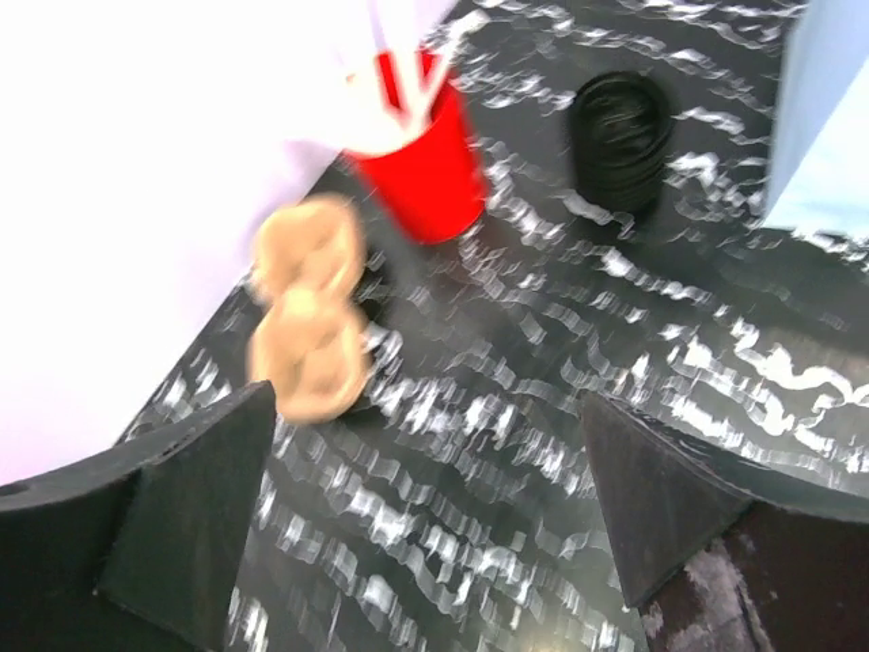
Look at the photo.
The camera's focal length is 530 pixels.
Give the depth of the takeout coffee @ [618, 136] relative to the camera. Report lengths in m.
It's about 0.452 m away.
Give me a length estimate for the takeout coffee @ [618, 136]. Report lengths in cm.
I'd put the takeout coffee @ [618, 136] at 11.4 cm.
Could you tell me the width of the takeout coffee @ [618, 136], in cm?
Probably around 7.8 cm.
